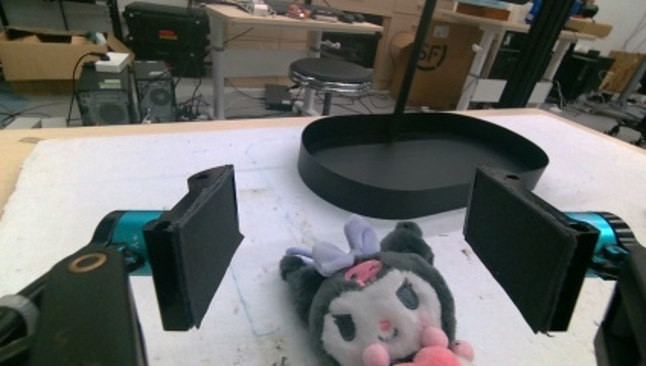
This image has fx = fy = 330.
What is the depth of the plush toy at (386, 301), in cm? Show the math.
True size ≈ 6.3 cm
Endpoints: (311, 336), (441, 276)
Size in the image = √((441 − 311)² + (336 − 276)²) = 143 px
Depth = focal length × true size / size in the image = 330 × 6.3 / 143 = 14.5 cm
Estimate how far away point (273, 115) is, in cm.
209.6
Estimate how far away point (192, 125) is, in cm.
38.6
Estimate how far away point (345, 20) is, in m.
1.525
